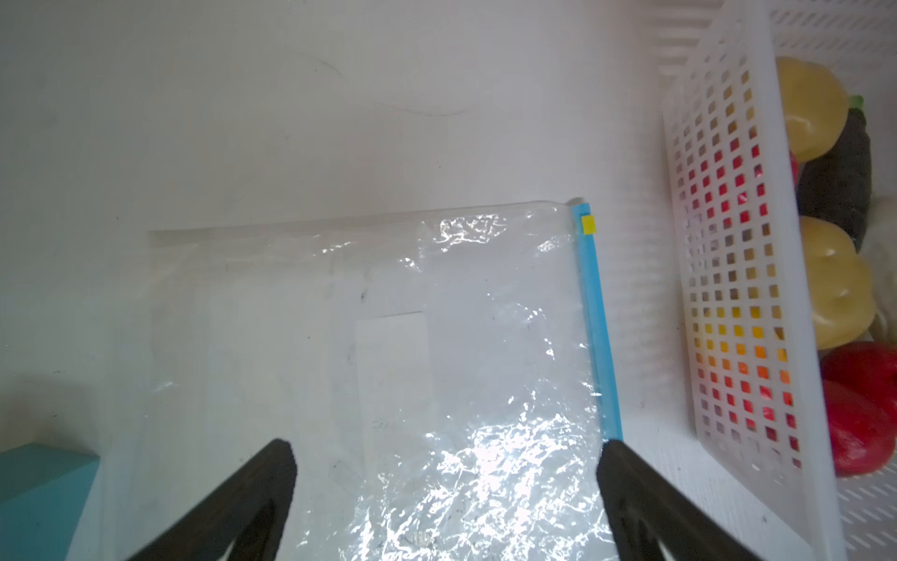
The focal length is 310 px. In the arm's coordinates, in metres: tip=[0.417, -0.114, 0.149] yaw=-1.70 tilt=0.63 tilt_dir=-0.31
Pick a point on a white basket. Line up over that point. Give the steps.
White basket: pixel (752, 345)
Where the gripper would land: (420, 385)
Offset right in the image ~ 0.200 m
Offset up in the image ~ 0.026 m
Image right, in the arm's axes = (cos(yaw), sin(yaw)) = (cos(-1.70), sin(-1.70)) = (-0.129, -0.992)
Image up, in the arm's axes = (-sin(yaw), cos(yaw)) = (0.992, -0.129)
Move = offset right * image right + offset up * image up = 0.200 * (-0.129, -0.992) + 0.026 * (0.992, -0.129) = (0.000, -0.202) m
Target = tip + move = (0.417, -0.114) + (0.000, -0.202) = (0.417, -0.316) m
Distance to move = sqrt(0.000**2 + (-0.202)**2) = 0.202 m
Lined up before moving (within 0.02 m)? 0.202 >= 0.02, so no
